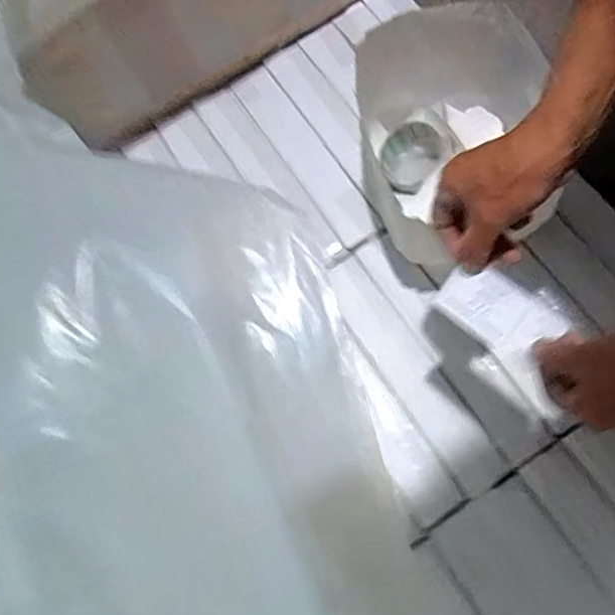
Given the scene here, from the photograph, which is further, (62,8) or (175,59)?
(175,59)

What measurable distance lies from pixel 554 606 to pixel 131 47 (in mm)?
769

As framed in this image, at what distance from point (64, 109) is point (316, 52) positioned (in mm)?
348

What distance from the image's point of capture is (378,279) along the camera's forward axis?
70.6 centimetres

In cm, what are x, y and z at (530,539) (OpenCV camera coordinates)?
(23.9, 24.5, 60.5)

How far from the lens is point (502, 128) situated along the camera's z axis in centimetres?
72.9

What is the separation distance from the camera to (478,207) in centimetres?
39.2

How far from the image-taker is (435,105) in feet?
2.333

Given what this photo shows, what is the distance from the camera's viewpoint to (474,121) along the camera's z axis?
2.364ft

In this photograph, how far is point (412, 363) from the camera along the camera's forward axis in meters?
0.666

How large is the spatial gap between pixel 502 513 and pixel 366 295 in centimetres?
28.7

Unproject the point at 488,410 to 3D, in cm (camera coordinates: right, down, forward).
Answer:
(20.8, 11.6, 64.4)

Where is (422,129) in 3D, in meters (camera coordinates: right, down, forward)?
(0.146, -0.225, 0.703)

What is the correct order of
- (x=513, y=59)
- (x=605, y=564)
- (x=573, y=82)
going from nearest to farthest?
(x=573, y=82) < (x=605, y=564) < (x=513, y=59)

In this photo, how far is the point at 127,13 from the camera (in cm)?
64.3

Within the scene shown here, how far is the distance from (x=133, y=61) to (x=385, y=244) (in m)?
0.376

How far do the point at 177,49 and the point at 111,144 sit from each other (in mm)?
157

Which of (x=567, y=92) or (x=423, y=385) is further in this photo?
(x=423, y=385)

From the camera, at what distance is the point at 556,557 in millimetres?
596

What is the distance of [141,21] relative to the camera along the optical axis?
2.180ft

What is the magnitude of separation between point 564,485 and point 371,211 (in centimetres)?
39.3

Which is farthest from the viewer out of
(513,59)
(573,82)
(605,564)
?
(513,59)

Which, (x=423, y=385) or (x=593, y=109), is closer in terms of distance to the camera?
(x=593, y=109)
